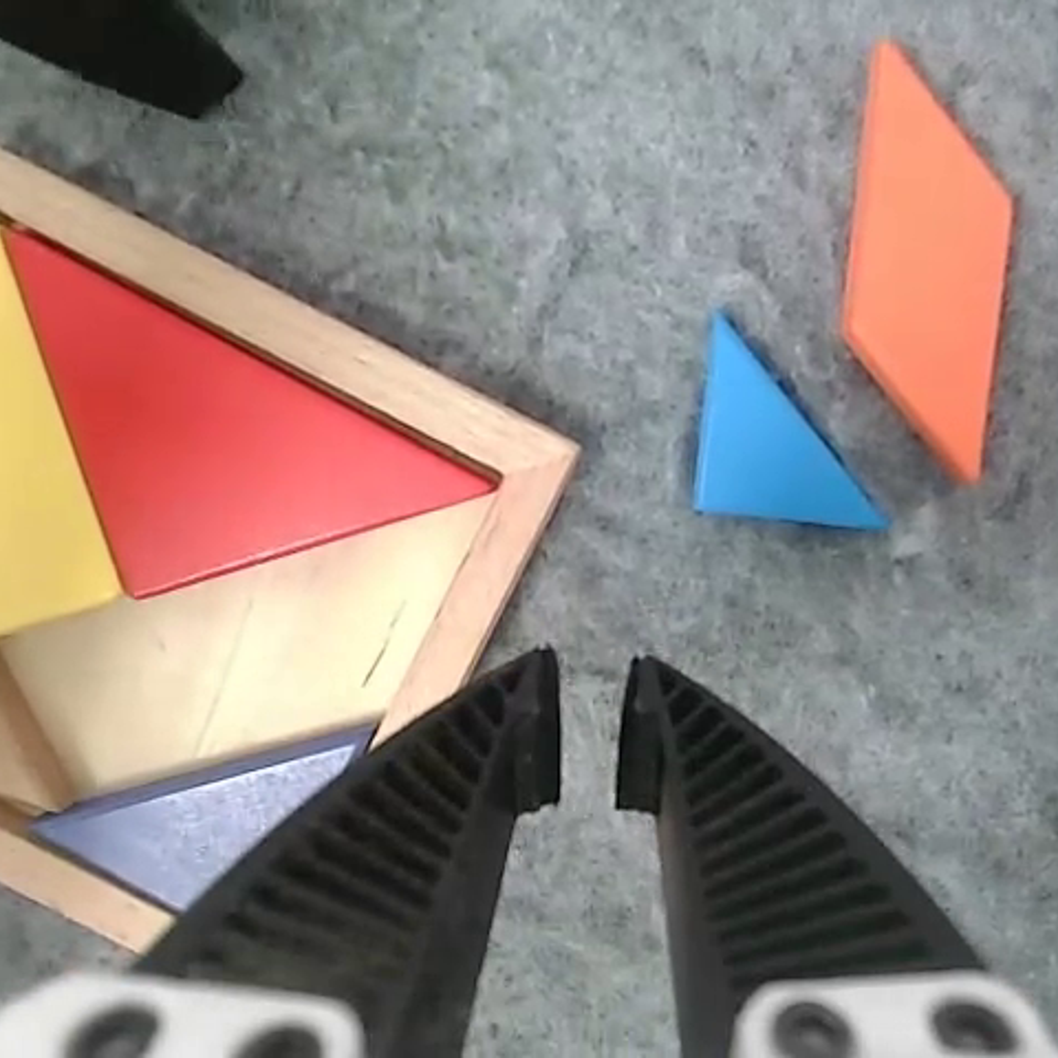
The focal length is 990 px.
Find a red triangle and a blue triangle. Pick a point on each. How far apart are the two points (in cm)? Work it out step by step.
Red triangle: pixel (217, 441), depth: about 17.2 cm
Blue triangle: pixel (770, 452), depth: about 17.1 cm
Difference across the image: about 9.5 cm
Depth difference = 17.2 - 17.1 = 0.1 cm
Total distance = sqrt(difference across the image^2 + depth difference^2) = sqrt(9.5^2 + 0.1^2) = 9.5 cm
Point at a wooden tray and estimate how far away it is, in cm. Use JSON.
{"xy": [305, 344], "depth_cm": 17.1}
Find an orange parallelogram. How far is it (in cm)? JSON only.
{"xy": [924, 252], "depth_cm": 16.6}
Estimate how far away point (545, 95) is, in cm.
17.5
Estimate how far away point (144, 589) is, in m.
0.175
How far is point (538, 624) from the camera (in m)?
0.184
